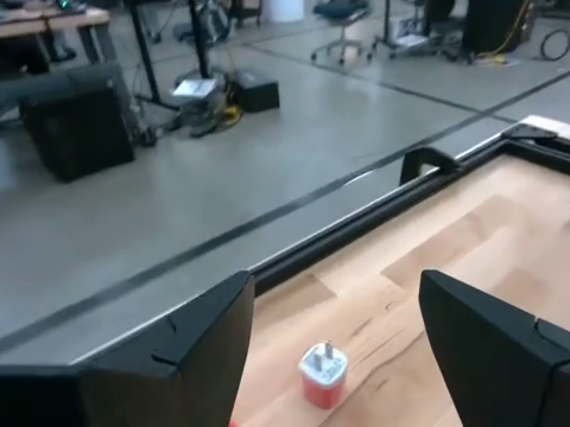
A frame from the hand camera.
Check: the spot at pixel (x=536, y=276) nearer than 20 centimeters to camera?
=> No.
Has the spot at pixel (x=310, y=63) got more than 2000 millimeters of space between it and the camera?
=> Yes.
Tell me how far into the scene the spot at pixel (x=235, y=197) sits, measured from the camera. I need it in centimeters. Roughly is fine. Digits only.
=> 214
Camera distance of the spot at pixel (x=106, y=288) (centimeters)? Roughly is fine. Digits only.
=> 162
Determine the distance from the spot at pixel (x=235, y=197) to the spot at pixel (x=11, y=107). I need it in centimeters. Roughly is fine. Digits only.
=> 145
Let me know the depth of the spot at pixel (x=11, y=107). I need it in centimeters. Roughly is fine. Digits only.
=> 232
